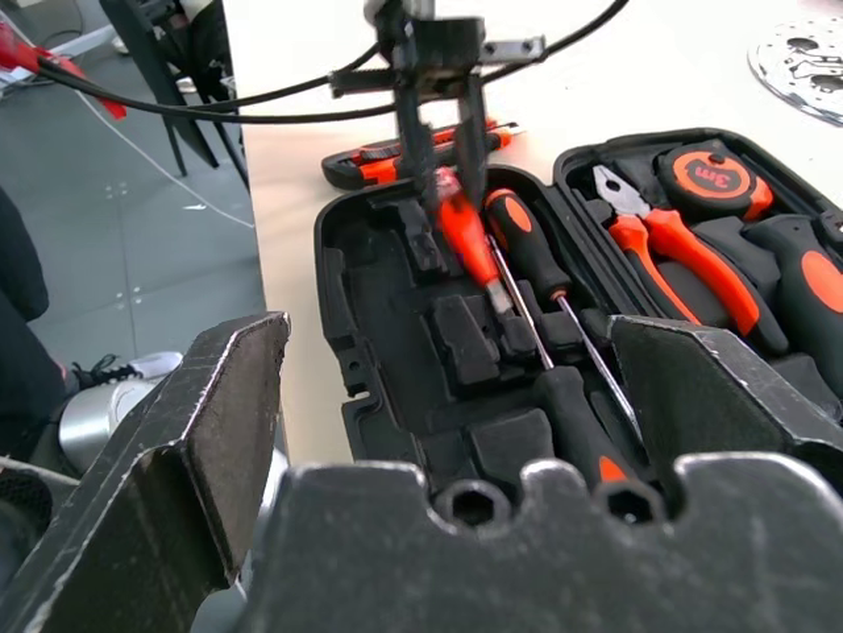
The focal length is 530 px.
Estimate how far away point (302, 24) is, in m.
0.531
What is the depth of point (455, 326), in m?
0.253
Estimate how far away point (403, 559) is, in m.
0.044
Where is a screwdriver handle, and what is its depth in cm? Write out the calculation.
Position in the image: (516, 230)
Edge pixels: (509, 254), (543, 234)
Span in the image = √((543 − 509)² + (254 − 234)²) = 39 px
Real span ≈ 2.2 cm
Distance from the camera = focal length × real span ÷ span in the image = 530 × 2.2 ÷ 39 = 29.9 cm
